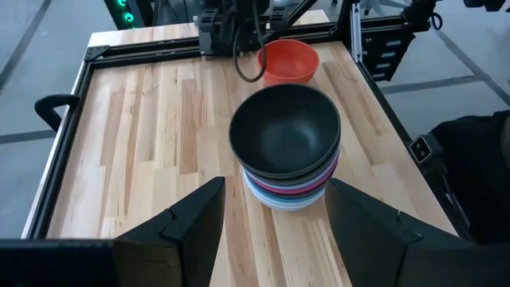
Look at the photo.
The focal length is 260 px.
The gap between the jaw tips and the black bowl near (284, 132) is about 294 millimetres.
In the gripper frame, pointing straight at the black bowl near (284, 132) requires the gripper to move down.
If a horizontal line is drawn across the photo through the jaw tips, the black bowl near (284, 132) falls above it.
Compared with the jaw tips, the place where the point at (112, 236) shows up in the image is lower.
